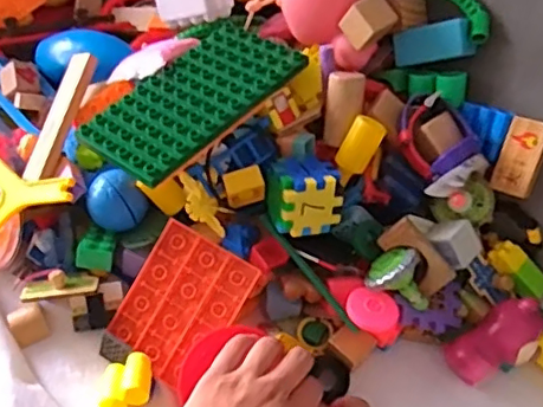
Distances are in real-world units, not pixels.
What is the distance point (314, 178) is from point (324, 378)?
0.166 m

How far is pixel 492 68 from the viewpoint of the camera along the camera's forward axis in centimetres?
57.4

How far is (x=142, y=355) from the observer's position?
537mm

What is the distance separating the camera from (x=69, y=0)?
2.444 feet

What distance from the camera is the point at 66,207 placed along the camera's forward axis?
58.3cm

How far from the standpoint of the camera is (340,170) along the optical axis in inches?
22.07

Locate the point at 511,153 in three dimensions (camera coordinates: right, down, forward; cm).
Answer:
(18.8, -3.8, 55.7)

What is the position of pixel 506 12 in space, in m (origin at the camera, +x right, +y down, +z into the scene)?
(0.184, -0.150, 0.563)

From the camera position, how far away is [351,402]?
20.36 inches

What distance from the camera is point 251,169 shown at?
0.556 m

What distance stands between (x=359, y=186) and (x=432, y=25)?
144mm

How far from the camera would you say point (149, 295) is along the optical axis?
56.8cm

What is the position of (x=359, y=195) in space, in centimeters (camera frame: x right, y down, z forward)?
(7.2, -0.5, 57.9)

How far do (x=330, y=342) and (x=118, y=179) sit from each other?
234 millimetres

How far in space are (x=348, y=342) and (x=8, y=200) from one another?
1.065ft

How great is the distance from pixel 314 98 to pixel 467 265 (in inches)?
7.73

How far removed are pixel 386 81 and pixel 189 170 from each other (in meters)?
0.190

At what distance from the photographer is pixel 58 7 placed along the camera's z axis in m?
0.741
